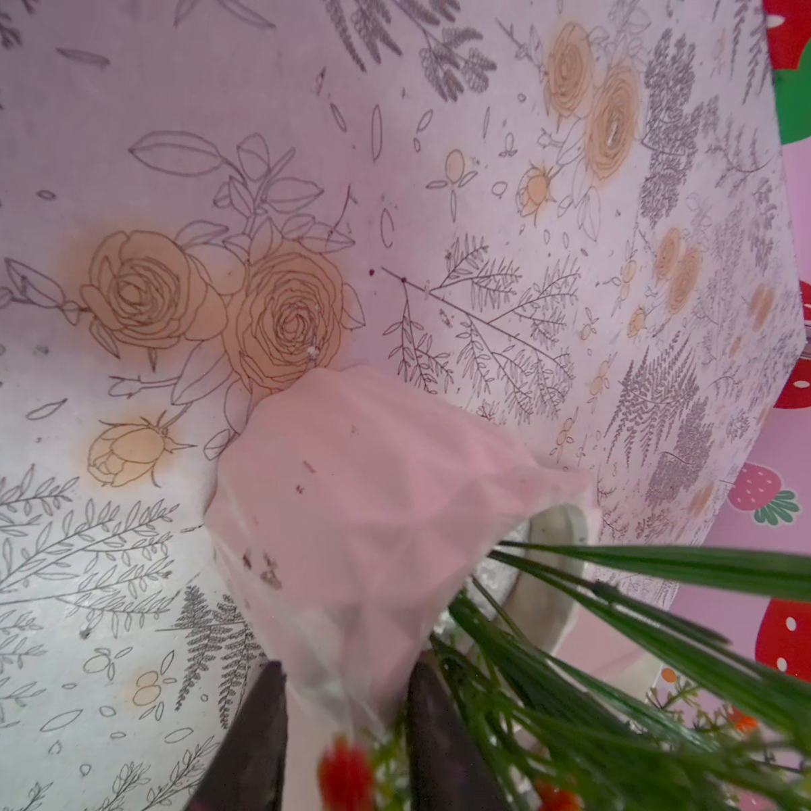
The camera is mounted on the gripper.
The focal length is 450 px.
the pink-flower pot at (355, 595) in-plane gripper correction (centimetres):
right: 0.1, then up: 2.0
